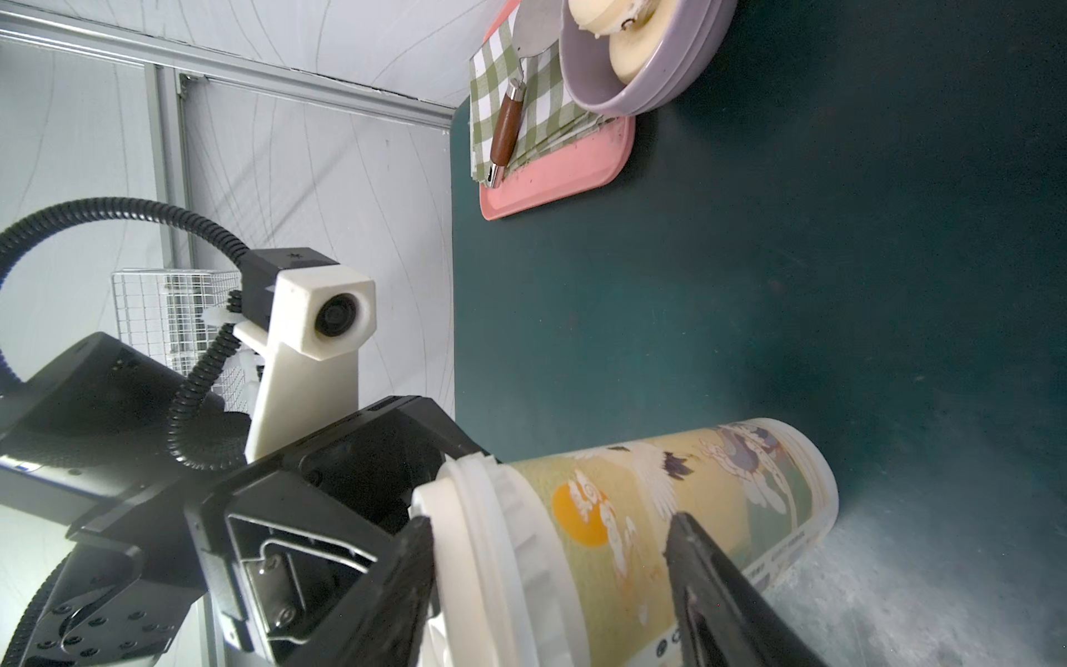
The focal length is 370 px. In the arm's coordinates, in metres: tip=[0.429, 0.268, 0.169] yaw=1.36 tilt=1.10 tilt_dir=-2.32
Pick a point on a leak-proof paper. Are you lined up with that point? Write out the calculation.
Leak-proof paper: at (528, 553)
Spot straight below the gripper: (564, 534)
Offset right in the picture ≈ -0.001 m
Offset up in the picture ≈ -0.001 m
Picture right, in the arm's axes = (cos(yaw), sin(yaw)) = (cos(1.36), sin(1.36)) = (0.209, 0.978)
Picture up, in the arm's axes = (-sin(yaw), cos(yaw)) = (-0.978, 0.209)
Move = offset right × picture right + offset up × picture up = -0.001 × (0.209, 0.978) + (-0.001) × (-0.978, 0.209) = (0.001, -0.001) m
Target = tip + move = (0.429, 0.268) + (0.001, -0.001) = (0.430, 0.267) m
Length of the move = √(0.001² + (-0.001)²) = 0.001 m
Lined up (within 0.02 m)? 0.001 < 0.02, so yes
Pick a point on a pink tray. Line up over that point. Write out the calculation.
Pink tray: at (553, 183)
Spot straight below the gripper: (564, 534)
Offset right in the picture ≈ -0.234 m
Offset up in the picture ≈ 0.192 m
Picture right, in the arm's axes = (cos(yaw), sin(yaw)) = (cos(1.36), sin(1.36)) = (0.209, 0.978)
Picture up, in the arm's axes = (-sin(yaw), cos(yaw)) = (-0.978, 0.209)
Move = offset right × picture right + offset up × picture up = -0.234 × (0.209, 0.978) + 0.192 × (-0.978, 0.209) = (-0.237, -0.189) m
Target = tip + move = (0.429, 0.268) + (-0.237, -0.189) = (0.192, 0.079) m
Length of the move = √((-0.237)² + (-0.189)²) = 0.303 m
Lined up to begin with (within 0.02 m)? 0.303 ≥ 0.02, so no
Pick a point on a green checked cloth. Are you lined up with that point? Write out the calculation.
Green checked cloth: at (536, 87)
Spot straight below the gripper: (564, 534)
Offset right in the picture ≈ -0.256 m
Offset up in the picture ≈ 0.293 m
Picture right, in the arm's axes = (cos(yaw), sin(yaw)) = (cos(1.36), sin(1.36)) = (0.209, 0.978)
Picture up, in the arm's axes = (-sin(yaw), cos(yaw)) = (-0.978, 0.209)
Move = offset right × picture right + offset up × picture up = -0.256 × (0.209, 0.978) + 0.293 × (-0.978, 0.209) = (-0.340, -0.189) m
Target = tip + move = (0.429, 0.268) + (-0.340, -0.189) = (0.089, 0.079) m
Length of the move = √((-0.340)² + (-0.189)²) = 0.389 m
Lined up (within 0.02 m)? 0.389 ≥ 0.02, so no
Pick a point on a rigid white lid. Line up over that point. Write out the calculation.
Rigid white lid: at (490, 548)
Spot straight below the gripper: (564, 534)
Offset right in the picture ≈ -0.004 m
Offset up in the picture ≈ 0.000 m
Picture right, in the arm's axes = (cos(yaw), sin(yaw)) = (cos(1.36), sin(1.36)) = (0.209, 0.978)
Picture up, in the arm's axes = (-sin(yaw), cos(yaw)) = (-0.978, 0.209)
Move = offset right × picture right + offset up × picture up = -0.004 × (0.209, 0.978) + 0.000 × (-0.978, 0.209) = (-0.001, -0.004) m
Target = tip + move = (0.429, 0.268) + (-0.001, -0.004) = (0.428, 0.264) m
Length of the move = √((-0.001)² + (-0.004)²) = 0.004 m
Lined up to begin with (within 0.02 m)? 0.004 < 0.02, so yes
